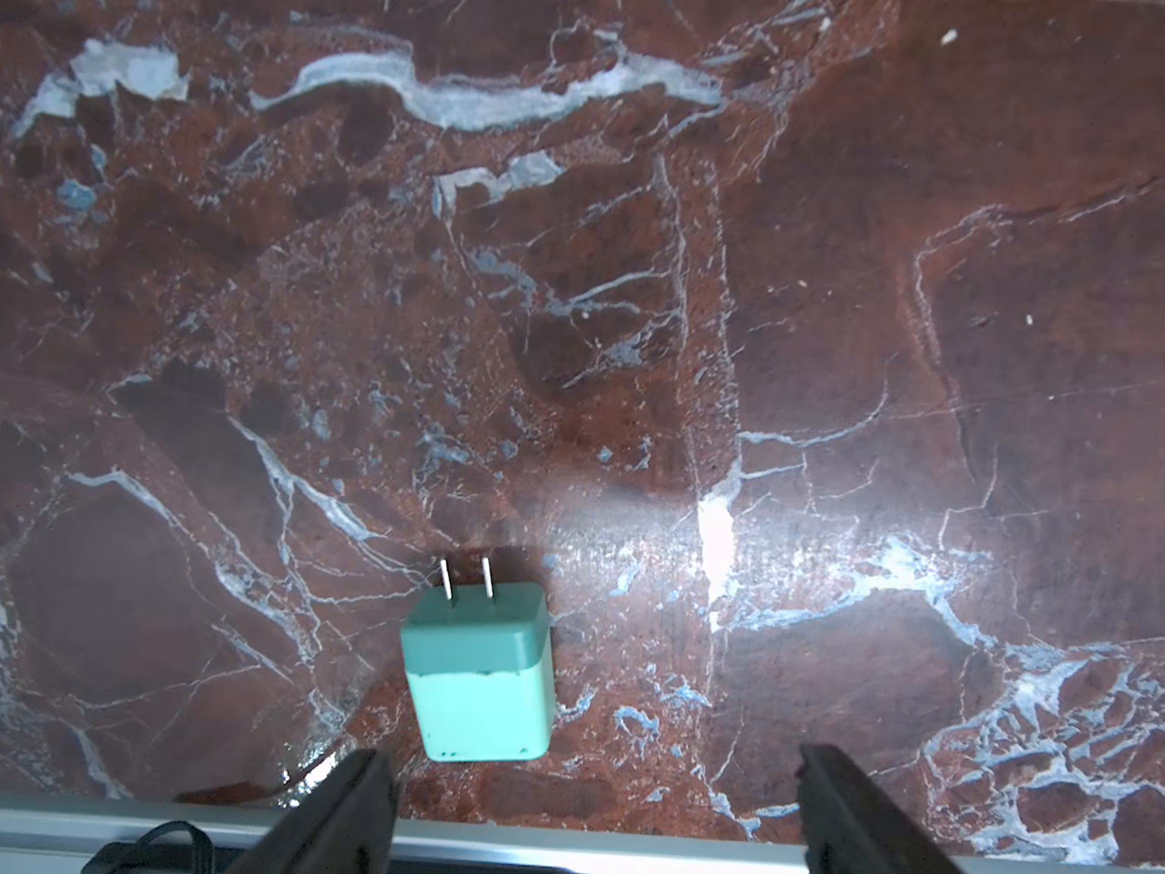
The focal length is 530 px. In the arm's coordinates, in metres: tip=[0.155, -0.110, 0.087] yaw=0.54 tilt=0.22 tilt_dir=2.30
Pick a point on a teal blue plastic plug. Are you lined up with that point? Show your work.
Teal blue plastic plug: pixel (477, 645)
Going straight down, the gripper lands at: (604, 571)
Offset right in the picture ≈ -0.036 m
Offset up in the picture ≈ -0.011 m
Picture right, in the arm's axes = (cos(yaw), sin(yaw)) = (cos(0.54), sin(0.54)) = (0.858, 0.514)
Picture up, in the arm's axes = (-sin(yaw), cos(yaw)) = (-0.514, 0.858)
Move = offset right × picture right + offset up × picture up = -0.036 × (0.858, 0.514) + (-0.011) × (-0.514, 0.858) = (-0.025, -0.028) m
Goal = tip + move = (0.155, -0.110) + (-0.025, -0.028) = (0.130, -0.138) m
Distance to move = √((-0.025)² + (-0.028)²) = 0.038 m
Lined up (within 0.02 m)? 0.038 ≥ 0.02, so no
